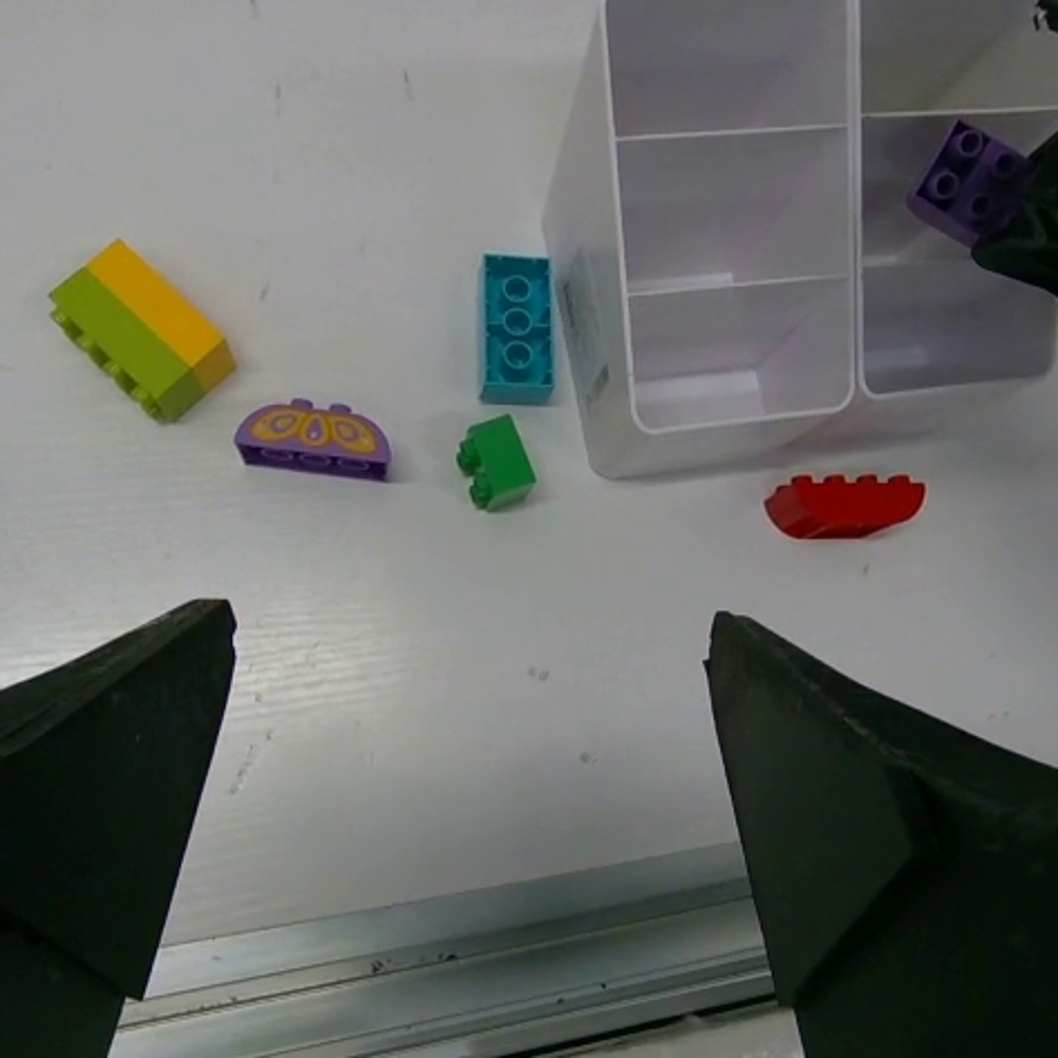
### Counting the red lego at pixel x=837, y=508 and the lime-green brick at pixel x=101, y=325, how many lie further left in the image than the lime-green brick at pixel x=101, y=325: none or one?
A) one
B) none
B) none

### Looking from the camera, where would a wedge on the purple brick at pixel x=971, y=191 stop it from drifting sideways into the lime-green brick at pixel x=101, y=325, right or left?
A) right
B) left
B) left

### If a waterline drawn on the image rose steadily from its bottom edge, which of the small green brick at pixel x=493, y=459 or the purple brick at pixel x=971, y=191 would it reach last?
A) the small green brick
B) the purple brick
B) the purple brick

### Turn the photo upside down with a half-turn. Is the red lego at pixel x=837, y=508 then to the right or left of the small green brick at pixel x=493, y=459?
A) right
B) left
B) left

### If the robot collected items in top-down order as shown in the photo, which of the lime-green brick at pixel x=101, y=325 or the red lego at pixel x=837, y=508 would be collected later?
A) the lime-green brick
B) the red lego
B) the red lego

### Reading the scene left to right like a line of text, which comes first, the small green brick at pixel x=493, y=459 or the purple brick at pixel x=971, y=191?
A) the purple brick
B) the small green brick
B) the small green brick

